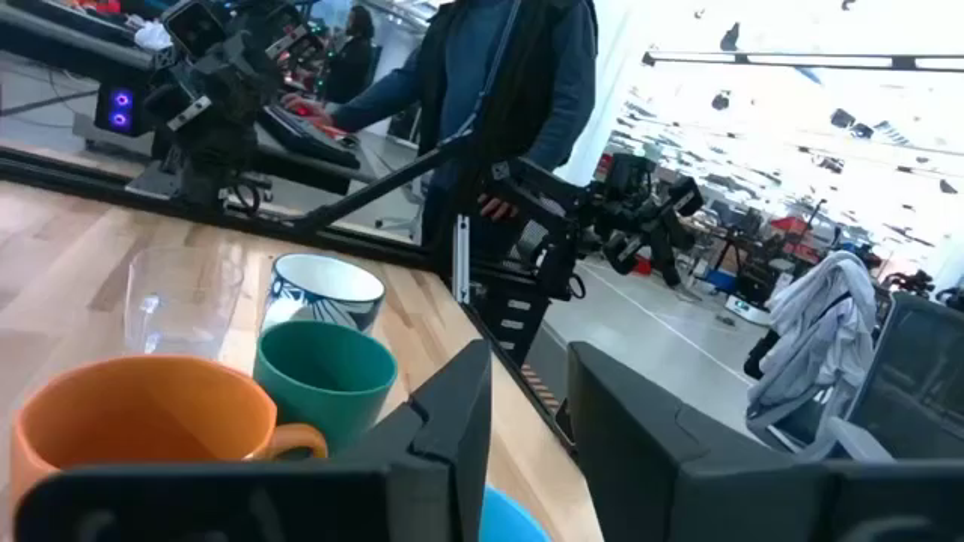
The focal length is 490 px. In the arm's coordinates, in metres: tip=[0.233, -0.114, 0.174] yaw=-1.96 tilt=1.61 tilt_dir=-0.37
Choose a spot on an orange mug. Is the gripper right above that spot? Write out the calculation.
Orange mug: pixel (139, 408)
Spot straight below the gripper: below the picture
Gap right in the picture: about -0.138 m
Gap up in the picture: about 0.105 m
Picture right, in the arm's axes = (cos(yaw), sin(yaw)) = (cos(-1.96), sin(-1.96)) = (-0.379, -0.925)
Picture up, in the arm's axes = (-sin(yaw), cos(yaw)) = (0.925, -0.379)
Move = gap right * picture right + gap up * picture up = -0.138 * (-0.379, -0.925) + 0.105 * (0.925, -0.379) = (0.149, 0.088) m
Target = tip + move = (0.233, -0.114) + (0.149, 0.088) = (0.382, -0.026) m
Distance to move = sqrt(0.149^2 + 0.088^2) = 0.173 m
Lined up (within 0.02 m)? 0.173 >= 0.02, so no
